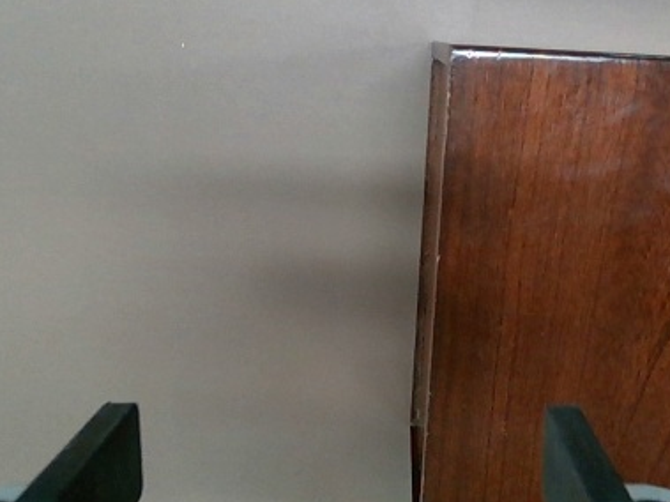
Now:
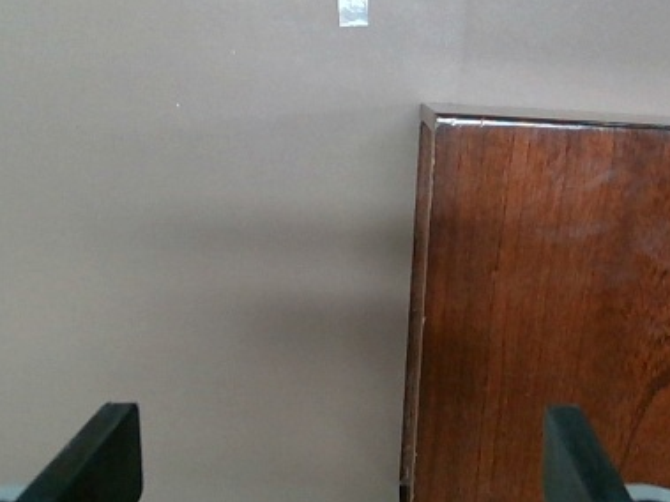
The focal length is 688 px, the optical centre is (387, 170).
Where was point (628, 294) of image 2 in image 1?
[648, 232]
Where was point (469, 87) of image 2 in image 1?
[482, 25]
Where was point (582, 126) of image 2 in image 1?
[603, 58]
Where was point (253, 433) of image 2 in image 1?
[265, 376]
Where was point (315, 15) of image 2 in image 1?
out of view
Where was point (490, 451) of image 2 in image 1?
[505, 390]
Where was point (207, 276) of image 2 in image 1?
[216, 220]
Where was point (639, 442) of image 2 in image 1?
[655, 381]
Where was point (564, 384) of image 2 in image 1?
[581, 323]
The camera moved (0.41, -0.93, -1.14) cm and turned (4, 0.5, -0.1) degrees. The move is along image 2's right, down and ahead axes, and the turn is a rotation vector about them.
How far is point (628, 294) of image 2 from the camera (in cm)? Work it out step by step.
In image 1: (648, 232)
Lens distortion: small
Without the rotation = (648, 232) rotated by (-4, -0.5, 0.1) degrees = (643, 281)
Disparity in x = 643 - 628 = 15 px
Pixels from centre = 643 - 387 = 256 px
Depth = (focal length · move right - pixels from centre · move ahead) / disparity = (688 · 0.41 - 256 · (-1.14)) / 15 = (282.08 - (-291.84)) / 15 = 573.92 / 15 = 38.3 cm
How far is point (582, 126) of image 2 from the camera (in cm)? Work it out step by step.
In image 1: (603, 58)
Lens distortion: small
Without the rotation = (603, 58) rotated by (-4, -0.5, 0.1) degrees = (595, 107)
Disparity in y = 107 - 126 = -19 px
Pixels from centre = 107 - 170 = -63 px
Depth = (focal length · move down - pixels from centre · move ahead) / disparity = (688 · (-0.93) - (-63) · (-1.14)) / (-19) = (-639.84 - 71.82) / (-19) = -711.66 / (-19) = 37.5 cm
